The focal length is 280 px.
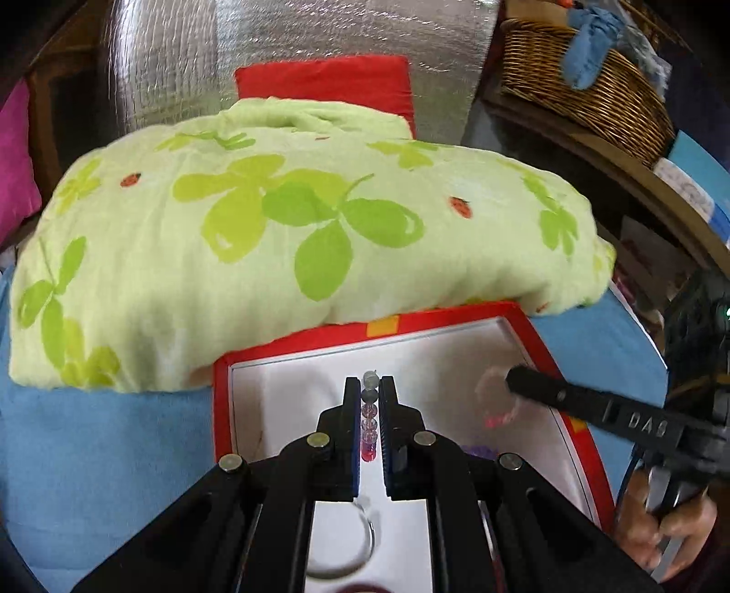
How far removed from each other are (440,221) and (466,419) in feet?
0.47

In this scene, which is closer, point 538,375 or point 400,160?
point 538,375

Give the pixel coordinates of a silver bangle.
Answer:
[346, 547]

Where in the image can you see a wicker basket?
(541, 70)

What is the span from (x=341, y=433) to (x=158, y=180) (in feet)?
0.65

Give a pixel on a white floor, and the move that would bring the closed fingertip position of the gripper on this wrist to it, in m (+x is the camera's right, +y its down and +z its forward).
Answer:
[292,410], offset (-0.050, 0.033, 0.051)

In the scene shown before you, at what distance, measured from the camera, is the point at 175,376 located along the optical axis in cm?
15.2

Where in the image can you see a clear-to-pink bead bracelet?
(368, 423)

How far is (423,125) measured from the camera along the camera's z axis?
62.7cm

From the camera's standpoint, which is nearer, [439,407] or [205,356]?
[205,356]

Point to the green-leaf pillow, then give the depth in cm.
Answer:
(296,237), 13.3 cm

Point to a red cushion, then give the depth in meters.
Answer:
(324,87), 0.457 meters

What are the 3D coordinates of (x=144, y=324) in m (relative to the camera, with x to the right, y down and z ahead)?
(-0.122, 0.006, 0.121)

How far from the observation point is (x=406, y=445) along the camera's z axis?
7.8 cm

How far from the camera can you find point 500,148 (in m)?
0.74

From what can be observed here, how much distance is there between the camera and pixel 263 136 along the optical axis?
0.818 ft

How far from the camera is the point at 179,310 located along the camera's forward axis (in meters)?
0.12

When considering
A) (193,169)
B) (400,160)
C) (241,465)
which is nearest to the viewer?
(241,465)

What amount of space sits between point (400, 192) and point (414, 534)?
215 mm

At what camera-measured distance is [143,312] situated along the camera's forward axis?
119 millimetres

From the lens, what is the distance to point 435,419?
7.46 inches

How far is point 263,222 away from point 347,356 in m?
0.12

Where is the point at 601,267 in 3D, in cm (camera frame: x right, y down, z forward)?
(33.7, -6.6, 28.8)
